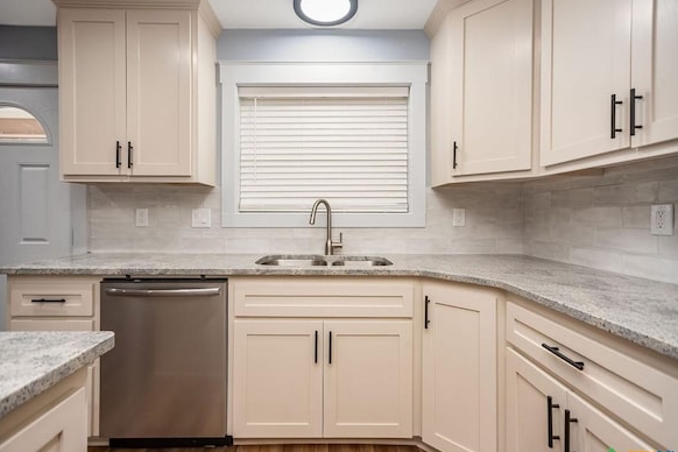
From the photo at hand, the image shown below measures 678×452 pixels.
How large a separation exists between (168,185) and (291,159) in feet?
2.69

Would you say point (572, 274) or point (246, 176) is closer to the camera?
point (572, 274)

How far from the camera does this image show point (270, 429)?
1.78m

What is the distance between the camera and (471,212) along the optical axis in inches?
95.8

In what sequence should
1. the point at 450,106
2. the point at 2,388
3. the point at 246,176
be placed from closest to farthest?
the point at 2,388, the point at 450,106, the point at 246,176

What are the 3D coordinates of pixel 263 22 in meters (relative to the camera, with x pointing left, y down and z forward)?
(0.47, -1.27, 2.30)

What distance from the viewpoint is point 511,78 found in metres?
1.83

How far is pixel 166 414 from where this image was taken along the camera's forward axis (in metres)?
1.74

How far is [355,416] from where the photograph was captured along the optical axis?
70.5 inches

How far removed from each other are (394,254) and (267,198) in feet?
3.05

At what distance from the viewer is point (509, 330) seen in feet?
4.79

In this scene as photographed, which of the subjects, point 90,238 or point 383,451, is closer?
point 383,451

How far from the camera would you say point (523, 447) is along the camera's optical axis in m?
1.35

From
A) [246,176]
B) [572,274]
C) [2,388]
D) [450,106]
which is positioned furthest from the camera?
[246,176]

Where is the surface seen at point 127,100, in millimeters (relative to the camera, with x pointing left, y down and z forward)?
(1180, -697, 2022)

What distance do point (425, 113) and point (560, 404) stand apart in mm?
1809

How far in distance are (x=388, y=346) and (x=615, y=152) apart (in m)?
1.22

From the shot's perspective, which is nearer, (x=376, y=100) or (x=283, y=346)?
(x=283, y=346)

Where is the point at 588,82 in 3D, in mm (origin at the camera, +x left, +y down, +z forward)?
(-930, -535, 1394)

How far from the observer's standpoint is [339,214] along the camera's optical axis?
2.41 metres

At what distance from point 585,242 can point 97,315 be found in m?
2.45

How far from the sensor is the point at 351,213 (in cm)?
241

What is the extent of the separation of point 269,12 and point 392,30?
777 mm
